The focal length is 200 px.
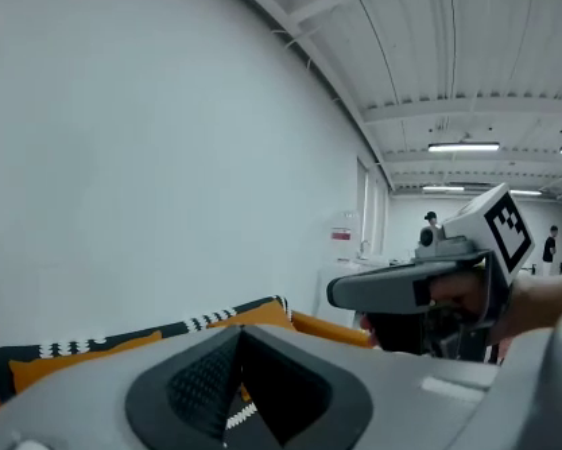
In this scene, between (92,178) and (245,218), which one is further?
(245,218)

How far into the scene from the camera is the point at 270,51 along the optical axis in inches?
55.49

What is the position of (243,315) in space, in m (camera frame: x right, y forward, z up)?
(-0.190, 1.015, -0.489)

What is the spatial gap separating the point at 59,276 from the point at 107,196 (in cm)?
33.7

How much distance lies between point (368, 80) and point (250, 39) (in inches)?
70.90

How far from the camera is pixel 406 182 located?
559.2cm

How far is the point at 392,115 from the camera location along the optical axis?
279.5 cm

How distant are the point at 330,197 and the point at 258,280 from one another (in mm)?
1358

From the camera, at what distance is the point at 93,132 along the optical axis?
0.501 meters

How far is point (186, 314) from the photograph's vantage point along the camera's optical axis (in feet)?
2.763

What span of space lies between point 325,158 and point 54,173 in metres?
2.178

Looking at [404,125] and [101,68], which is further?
[404,125]

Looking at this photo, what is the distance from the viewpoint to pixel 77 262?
1.558ft

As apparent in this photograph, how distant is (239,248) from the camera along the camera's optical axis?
1132mm

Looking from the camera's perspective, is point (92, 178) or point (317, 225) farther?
point (317, 225)

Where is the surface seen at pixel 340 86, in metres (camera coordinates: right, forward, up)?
(0.788, 2.259, 1.695)

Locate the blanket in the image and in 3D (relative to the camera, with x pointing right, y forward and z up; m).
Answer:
(100, 344), at (-0.631, 0.487, -0.443)

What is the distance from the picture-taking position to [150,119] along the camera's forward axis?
2.243ft
